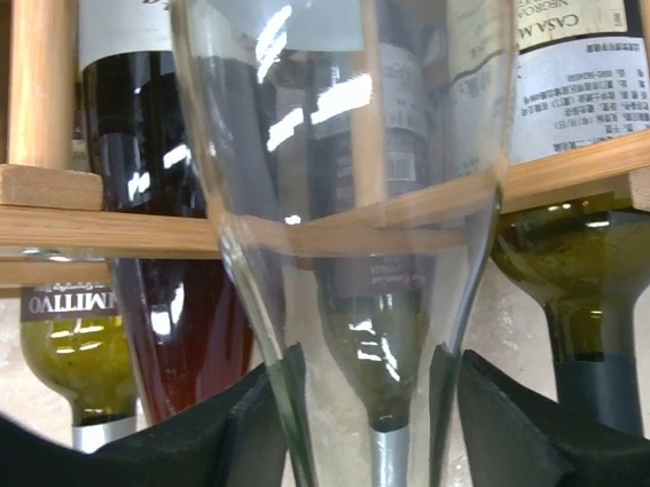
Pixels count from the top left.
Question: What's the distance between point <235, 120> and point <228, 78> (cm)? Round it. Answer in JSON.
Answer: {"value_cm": 1}

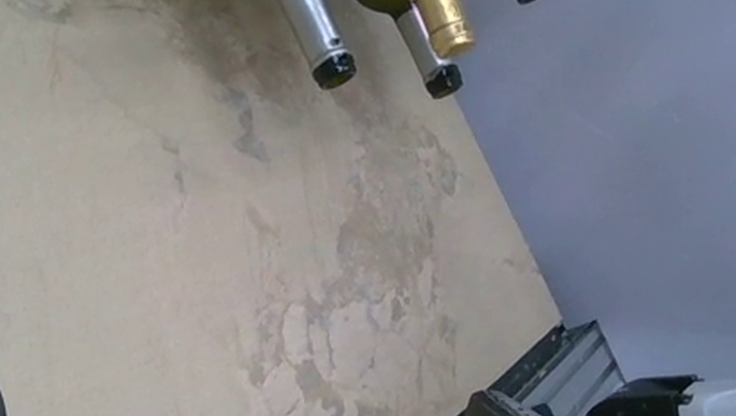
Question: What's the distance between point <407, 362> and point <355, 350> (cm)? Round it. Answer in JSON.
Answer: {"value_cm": 6}

